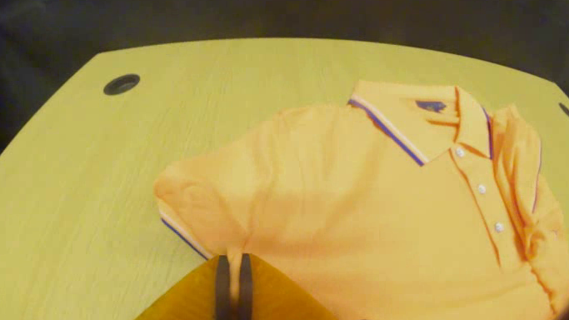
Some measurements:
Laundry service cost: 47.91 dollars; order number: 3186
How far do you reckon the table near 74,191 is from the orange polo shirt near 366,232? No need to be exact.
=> approx. 27 centimetres
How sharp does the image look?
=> The image looks rather soft and low in resolution, with little fine detail.
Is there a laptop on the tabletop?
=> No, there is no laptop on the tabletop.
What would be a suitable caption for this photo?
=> A robot gripper reaches toward an orange polo shirt spread on a light wooden table.
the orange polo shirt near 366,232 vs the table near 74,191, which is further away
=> the table
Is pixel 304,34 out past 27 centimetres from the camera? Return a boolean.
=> true
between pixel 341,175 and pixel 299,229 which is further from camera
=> pixel 341,175
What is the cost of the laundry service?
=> The laundry service costs 47.91 dollars.
